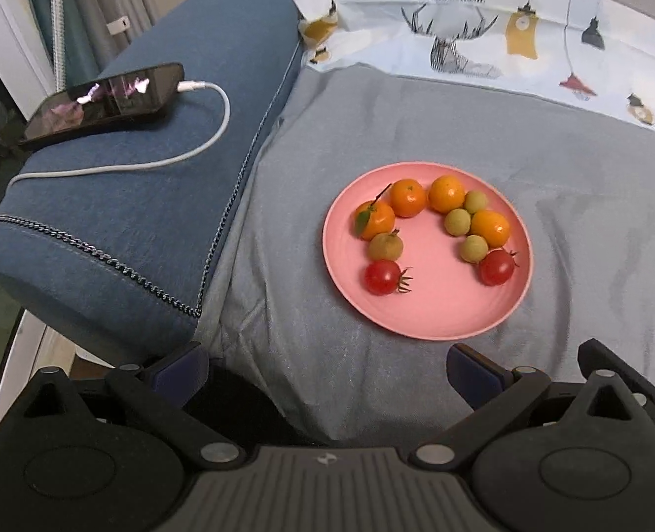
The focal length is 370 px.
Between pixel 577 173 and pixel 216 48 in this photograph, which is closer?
pixel 216 48

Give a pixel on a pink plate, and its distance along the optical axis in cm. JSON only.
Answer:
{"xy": [438, 316], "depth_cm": 30.7}

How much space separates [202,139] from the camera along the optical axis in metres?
0.28

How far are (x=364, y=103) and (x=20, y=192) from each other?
42.4 centimetres

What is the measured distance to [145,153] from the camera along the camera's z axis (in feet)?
0.80

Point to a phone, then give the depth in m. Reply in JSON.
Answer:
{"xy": [101, 100], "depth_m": 0.248}

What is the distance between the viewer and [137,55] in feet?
1.03

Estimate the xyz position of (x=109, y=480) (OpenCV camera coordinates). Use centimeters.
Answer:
(-3.7, 3.7, 4.6)

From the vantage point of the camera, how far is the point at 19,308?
76.3 cm

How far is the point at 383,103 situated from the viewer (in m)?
0.47

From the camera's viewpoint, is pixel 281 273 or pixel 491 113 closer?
pixel 281 273

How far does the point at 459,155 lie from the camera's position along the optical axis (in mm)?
416

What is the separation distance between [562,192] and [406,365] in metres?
0.29

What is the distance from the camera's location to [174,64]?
0.875 feet

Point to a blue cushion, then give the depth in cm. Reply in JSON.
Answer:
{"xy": [142, 204], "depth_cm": 23.4}

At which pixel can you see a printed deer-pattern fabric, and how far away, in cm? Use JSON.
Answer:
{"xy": [511, 41], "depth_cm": 52.2}

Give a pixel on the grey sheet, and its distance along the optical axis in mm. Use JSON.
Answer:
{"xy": [586, 204], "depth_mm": 358}

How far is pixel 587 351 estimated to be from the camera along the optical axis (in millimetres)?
124

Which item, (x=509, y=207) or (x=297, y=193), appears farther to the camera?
(x=297, y=193)

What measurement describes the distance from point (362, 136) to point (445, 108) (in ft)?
0.45

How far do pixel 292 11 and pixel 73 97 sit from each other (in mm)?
372

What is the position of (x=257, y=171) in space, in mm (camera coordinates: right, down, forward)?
(-78, -104, 392)
